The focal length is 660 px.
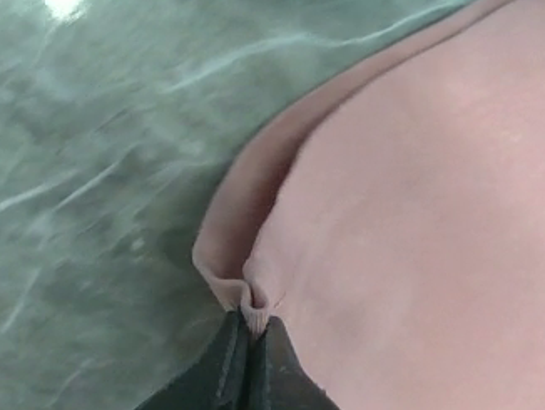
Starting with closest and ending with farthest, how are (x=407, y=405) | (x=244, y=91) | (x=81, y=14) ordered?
(x=81, y=14) < (x=244, y=91) < (x=407, y=405)

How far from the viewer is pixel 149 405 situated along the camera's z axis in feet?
0.297

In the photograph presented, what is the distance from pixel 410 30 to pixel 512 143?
0.057m

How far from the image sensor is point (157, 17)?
0.177 metres

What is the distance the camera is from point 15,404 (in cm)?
18.5

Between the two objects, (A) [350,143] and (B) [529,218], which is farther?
(B) [529,218]

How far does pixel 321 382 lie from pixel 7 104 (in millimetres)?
132

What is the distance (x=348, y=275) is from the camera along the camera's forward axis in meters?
0.216

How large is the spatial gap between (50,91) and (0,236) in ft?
0.133

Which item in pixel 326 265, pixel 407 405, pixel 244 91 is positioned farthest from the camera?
pixel 407 405

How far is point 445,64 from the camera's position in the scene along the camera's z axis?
212 millimetres

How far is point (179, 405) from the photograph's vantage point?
89 millimetres

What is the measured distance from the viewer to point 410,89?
0.685ft

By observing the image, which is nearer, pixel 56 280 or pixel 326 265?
pixel 56 280

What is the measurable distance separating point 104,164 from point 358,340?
0.105 meters

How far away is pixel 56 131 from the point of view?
0.569 ft

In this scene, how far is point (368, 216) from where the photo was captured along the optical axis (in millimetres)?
214

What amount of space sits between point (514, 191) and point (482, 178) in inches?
0.64

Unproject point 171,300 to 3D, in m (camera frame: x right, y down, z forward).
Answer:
(-0.030, 0.029, 0.196)

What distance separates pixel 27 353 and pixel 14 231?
0.036 meters

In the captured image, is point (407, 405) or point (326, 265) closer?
point (326, 265)

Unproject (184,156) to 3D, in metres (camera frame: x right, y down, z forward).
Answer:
(-0.025, -0.014, 0.188)

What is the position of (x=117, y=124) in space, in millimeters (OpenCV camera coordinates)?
(-42, -21, 179)
